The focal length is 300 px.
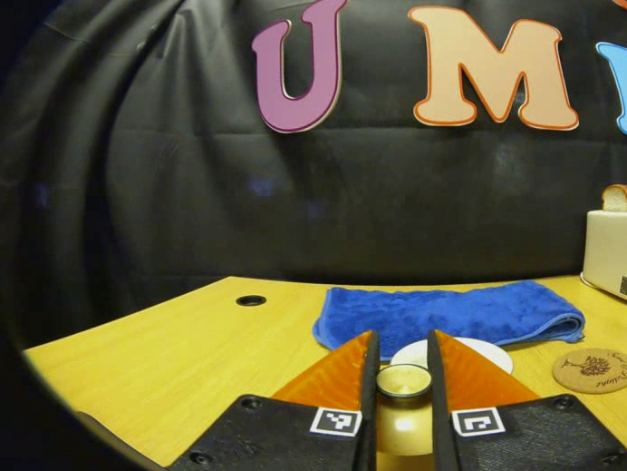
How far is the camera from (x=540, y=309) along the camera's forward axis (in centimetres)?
26.1

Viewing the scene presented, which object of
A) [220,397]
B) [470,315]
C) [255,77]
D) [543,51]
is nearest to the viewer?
[220,397]

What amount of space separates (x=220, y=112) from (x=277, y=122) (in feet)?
0.544

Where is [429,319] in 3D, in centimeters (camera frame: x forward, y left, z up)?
(30.1, -12.6, -11.3)

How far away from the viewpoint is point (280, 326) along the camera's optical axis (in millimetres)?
393

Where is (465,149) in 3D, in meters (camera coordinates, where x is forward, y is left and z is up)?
(0.444, -0.266, 0.177)

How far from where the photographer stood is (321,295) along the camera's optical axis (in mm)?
533

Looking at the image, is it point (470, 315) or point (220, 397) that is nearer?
point (220, 397)

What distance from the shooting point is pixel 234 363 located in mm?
282

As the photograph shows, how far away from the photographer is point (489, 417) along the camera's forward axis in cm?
5.6

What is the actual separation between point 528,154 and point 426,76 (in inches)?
10.31

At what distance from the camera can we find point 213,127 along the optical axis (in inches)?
24.09

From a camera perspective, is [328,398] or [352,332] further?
[352,332]

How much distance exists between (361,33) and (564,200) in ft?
1.887

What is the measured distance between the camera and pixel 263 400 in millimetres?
81

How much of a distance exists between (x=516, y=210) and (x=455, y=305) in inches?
10.59

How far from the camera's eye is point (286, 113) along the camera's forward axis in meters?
0.538
